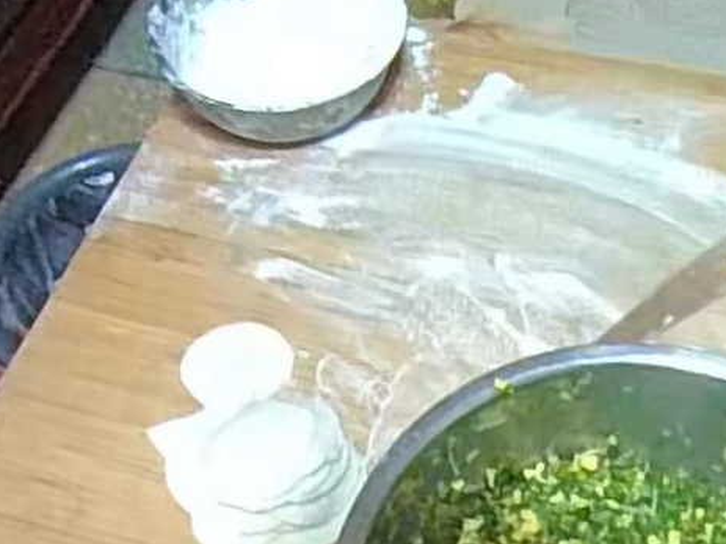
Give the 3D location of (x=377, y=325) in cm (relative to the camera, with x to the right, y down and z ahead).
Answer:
(0.8, 3.0, 55.8)

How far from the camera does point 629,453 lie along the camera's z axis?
0.47 m

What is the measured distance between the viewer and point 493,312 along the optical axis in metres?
0.56

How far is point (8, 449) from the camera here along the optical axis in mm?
524

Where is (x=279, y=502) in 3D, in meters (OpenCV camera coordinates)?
(-0.039, 0.109, 0.466)

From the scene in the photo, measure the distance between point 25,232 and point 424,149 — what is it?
18.86 inches

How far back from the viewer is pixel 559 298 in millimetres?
560

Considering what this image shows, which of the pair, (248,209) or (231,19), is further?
(231,19)

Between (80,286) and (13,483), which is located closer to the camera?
(13,483)

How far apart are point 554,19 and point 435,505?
43.5cm

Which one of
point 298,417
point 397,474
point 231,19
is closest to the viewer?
point 397,474

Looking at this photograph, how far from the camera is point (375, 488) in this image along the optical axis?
1.323 feet

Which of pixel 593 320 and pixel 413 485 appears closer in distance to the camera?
pixel 413 485

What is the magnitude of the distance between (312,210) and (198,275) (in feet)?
0.27

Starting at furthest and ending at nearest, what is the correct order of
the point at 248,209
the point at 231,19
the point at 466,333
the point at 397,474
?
the point at 231,19 > the point at 248,209 > the point at 466,333 > the point at 397,474

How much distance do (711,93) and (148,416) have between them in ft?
1.36

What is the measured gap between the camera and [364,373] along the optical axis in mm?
541

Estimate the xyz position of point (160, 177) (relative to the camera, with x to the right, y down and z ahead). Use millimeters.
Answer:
(-129, -60, 636)

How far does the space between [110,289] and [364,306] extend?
0.15 m

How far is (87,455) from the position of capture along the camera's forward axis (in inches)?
20.62

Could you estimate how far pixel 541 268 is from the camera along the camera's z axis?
57.2 centimetres

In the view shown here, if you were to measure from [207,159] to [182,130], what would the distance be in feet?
0.10

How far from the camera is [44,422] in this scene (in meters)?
0.53
